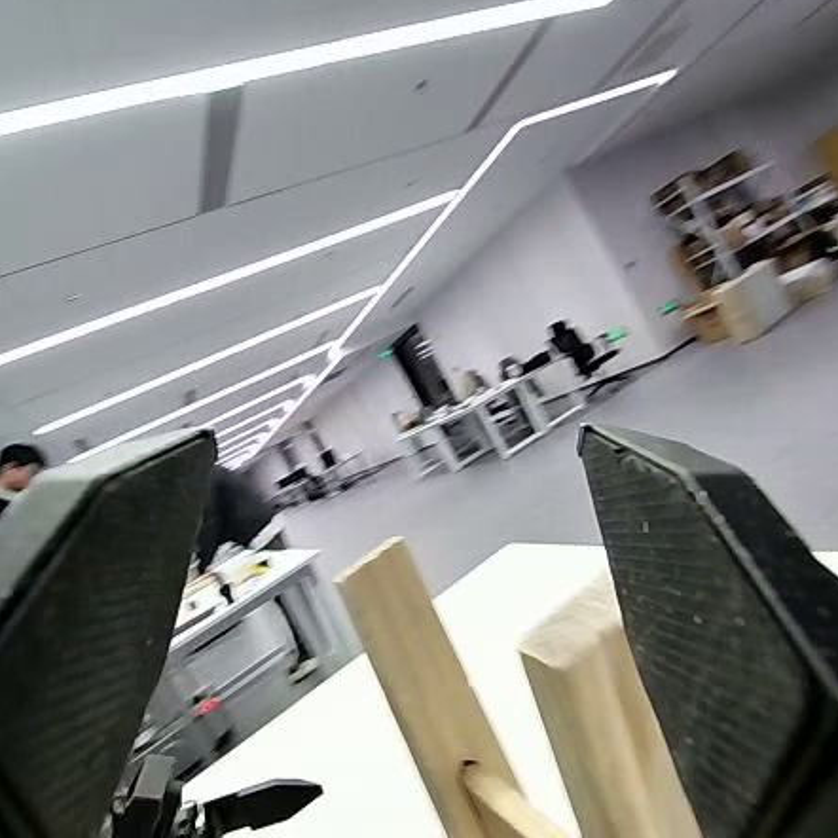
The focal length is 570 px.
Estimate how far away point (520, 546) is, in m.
0.918
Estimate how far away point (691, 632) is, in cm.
7.0
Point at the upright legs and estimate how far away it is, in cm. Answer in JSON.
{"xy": [410, 666], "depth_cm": 24.9}
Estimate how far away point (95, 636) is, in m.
0.066
